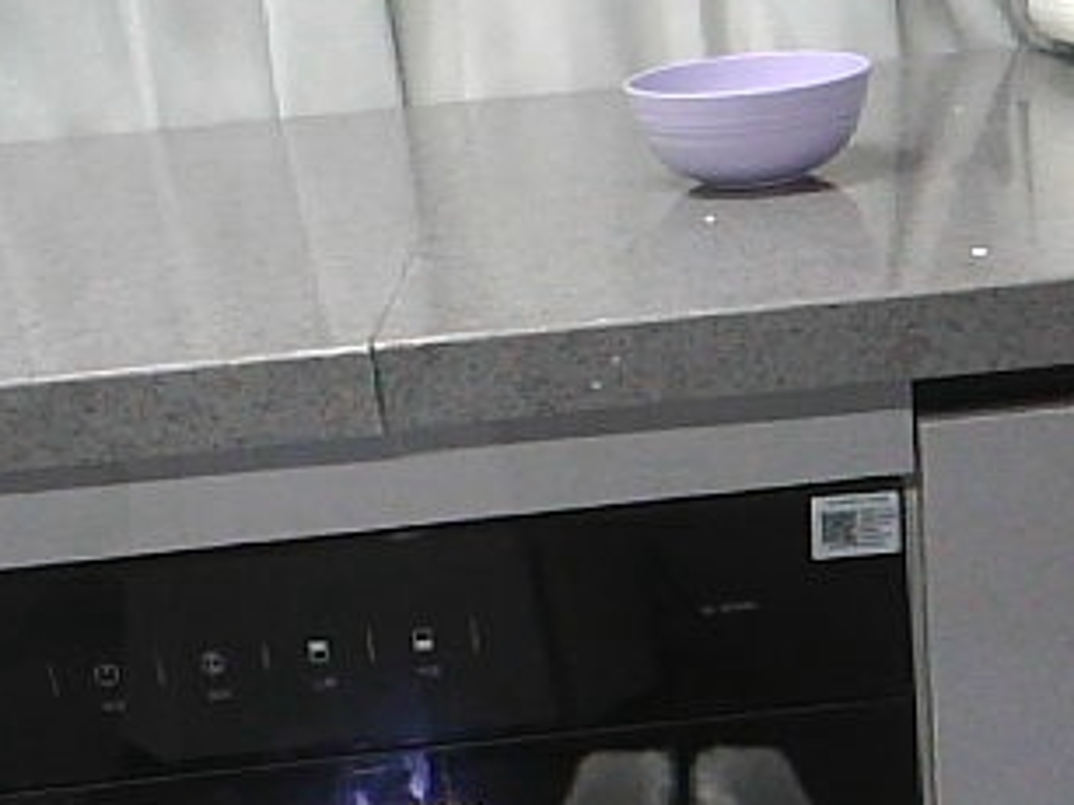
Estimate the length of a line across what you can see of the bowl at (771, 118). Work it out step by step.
Physical size ≈ 11.4 cm
Edge pixels: (641, 127), (857, 113)
Size in the image = √((857 - 641)² + (127 - 113)²) = 216 px
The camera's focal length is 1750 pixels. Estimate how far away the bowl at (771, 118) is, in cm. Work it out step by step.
Distance = focal length × physical size / size in the image = 1750 × 11.4 / 216 = 92.4 cm
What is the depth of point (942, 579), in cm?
79.5
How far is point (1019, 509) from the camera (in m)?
0.78
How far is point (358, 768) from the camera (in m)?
0.82
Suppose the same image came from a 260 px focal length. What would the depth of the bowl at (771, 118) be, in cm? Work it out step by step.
Distance = focal length × physical size / size in the image = 260 × 11.4 / 216 = 13.7 cm
